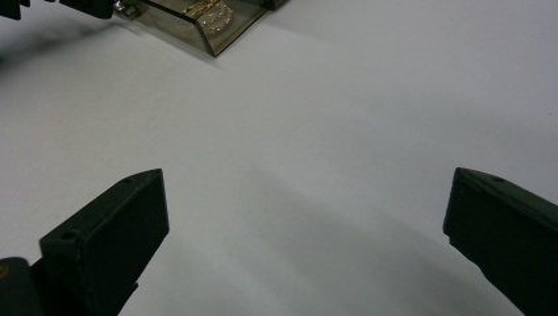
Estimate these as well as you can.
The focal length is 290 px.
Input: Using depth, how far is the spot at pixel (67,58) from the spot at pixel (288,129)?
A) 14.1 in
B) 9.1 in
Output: B
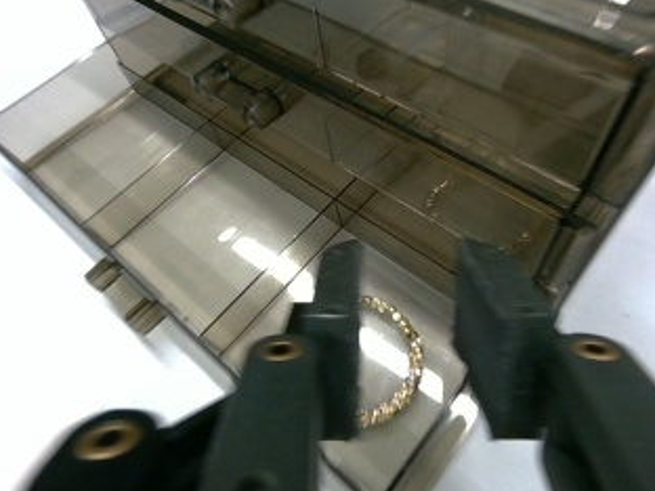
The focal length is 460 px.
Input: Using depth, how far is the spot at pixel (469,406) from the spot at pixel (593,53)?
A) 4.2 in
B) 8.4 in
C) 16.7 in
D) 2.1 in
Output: A
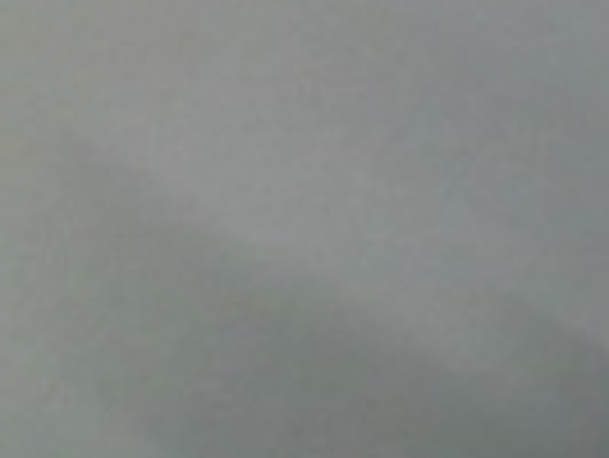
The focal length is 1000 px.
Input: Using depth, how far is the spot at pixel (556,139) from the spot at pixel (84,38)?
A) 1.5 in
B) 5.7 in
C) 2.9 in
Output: C
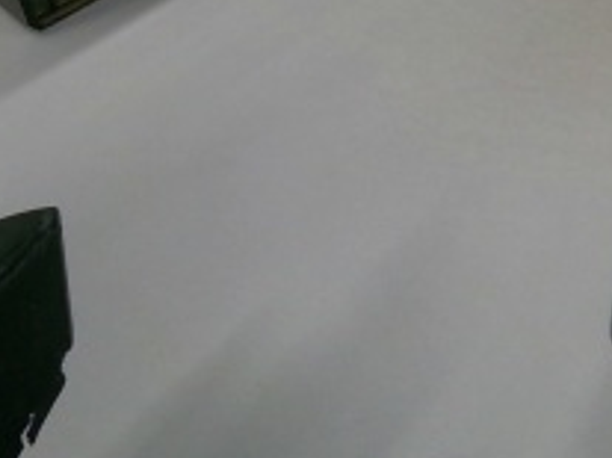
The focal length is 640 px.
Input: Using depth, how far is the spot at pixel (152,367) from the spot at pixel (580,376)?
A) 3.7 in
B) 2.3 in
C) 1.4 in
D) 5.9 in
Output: A
